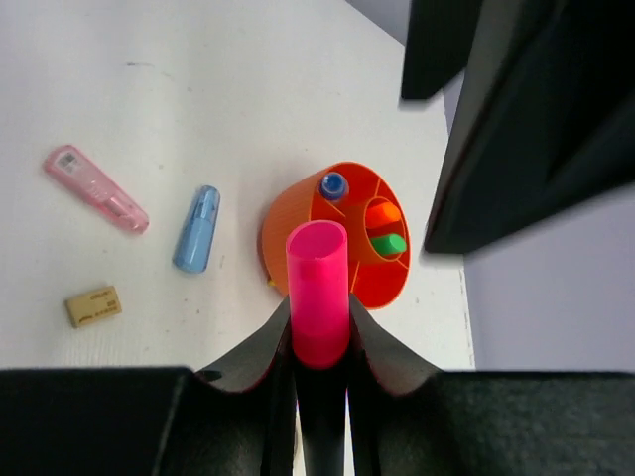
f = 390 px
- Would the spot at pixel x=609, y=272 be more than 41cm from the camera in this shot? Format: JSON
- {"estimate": true}
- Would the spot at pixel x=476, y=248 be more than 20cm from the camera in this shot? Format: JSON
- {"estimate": false}
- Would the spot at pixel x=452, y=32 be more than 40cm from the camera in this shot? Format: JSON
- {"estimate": false}
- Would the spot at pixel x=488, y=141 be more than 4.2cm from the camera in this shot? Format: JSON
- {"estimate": true}
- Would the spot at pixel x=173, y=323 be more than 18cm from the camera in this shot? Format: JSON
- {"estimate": true}
